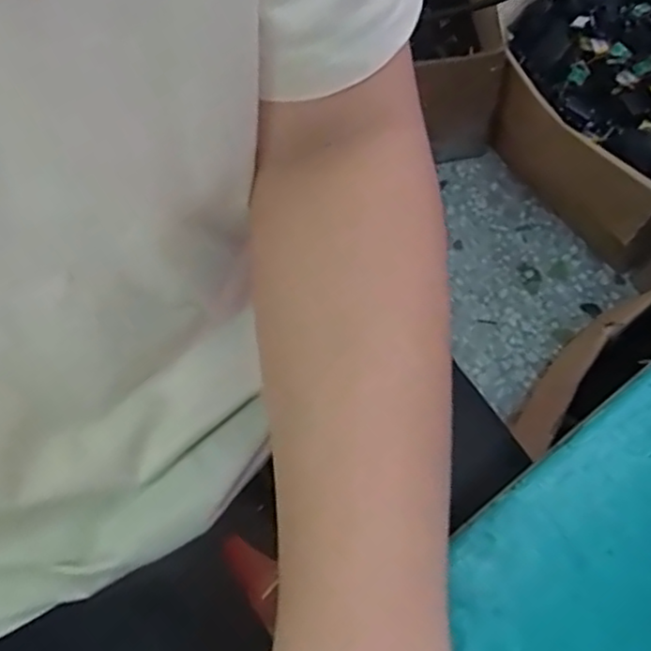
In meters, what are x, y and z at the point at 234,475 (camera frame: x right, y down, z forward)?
(-0.046, 0.074, 0.352)

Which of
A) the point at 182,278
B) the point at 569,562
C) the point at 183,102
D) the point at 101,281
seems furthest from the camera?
the point at 182,278

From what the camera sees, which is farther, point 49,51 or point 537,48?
point 537,48

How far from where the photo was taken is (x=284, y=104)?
24.1 cm

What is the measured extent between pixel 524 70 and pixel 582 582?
861 millimetres

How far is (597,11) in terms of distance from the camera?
35.64 inches

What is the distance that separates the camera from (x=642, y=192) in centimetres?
85.5

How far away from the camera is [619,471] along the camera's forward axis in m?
0.24

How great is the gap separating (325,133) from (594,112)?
0.79 meters

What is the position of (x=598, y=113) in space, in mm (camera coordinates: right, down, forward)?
(384, -299, 914)

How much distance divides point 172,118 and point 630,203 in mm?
815

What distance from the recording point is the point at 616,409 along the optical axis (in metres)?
0.25

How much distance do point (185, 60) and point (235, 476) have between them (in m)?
0.22

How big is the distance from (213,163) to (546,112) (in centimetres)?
77.6

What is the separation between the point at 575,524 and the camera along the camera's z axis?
240 millimetres

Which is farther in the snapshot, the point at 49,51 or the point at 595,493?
the point at 595,493

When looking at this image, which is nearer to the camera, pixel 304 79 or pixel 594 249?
pixel 304 79

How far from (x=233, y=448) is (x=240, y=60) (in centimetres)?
20.6

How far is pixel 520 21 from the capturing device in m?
0.98

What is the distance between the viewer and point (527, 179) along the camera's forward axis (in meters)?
1.10

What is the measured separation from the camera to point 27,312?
0.26m

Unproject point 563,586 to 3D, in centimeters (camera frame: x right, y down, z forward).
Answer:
(8.0, 8.6, 23.4)

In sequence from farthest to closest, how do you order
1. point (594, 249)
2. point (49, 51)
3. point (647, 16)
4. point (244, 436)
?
1. point (594, 249)
2. point (647, 16)
3. point (244, 436)
4. point (49, 51)
